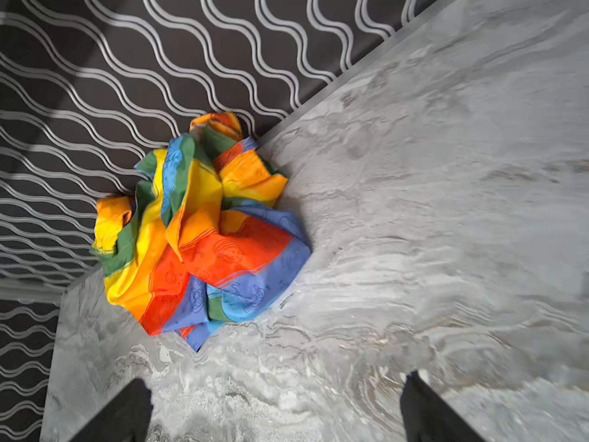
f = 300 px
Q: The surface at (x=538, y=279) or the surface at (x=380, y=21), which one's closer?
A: the surface at (x=538, y=279)
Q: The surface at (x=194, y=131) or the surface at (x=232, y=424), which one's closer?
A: the surface at (x=232, y=424)
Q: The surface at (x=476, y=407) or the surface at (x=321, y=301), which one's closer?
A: the surface at (x=476, y=407)
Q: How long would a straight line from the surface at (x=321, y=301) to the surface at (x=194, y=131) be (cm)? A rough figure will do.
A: about 28 centimetres
